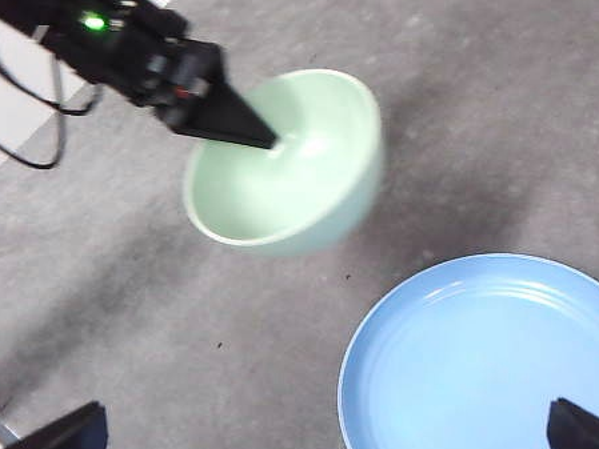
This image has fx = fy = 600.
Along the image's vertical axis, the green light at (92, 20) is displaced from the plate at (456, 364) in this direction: up.
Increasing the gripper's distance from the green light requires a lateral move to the right.
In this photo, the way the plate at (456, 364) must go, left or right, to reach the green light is left.
